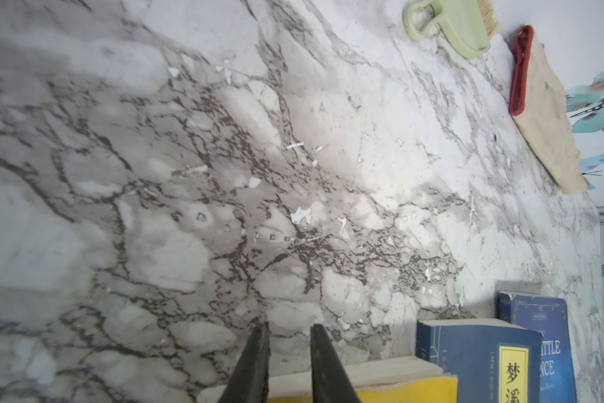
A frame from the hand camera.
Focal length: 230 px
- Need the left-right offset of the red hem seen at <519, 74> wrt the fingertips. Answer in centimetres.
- right: 29.4 centimetres
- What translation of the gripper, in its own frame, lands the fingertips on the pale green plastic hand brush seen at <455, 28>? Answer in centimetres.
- right: 15.3 centimetres, up: 12.9 centimetres, forward: 18.5 centimetres
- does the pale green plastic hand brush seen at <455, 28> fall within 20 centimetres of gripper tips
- no
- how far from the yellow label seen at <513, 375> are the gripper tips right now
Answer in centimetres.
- about 18.5 centimetres
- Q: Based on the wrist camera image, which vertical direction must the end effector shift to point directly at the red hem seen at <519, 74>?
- up
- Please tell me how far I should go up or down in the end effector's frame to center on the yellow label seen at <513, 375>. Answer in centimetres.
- down: 8.4 centimetres
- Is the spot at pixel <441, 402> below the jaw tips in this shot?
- yes
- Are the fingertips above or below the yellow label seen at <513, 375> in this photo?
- above
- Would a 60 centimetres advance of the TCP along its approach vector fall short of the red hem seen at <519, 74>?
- no
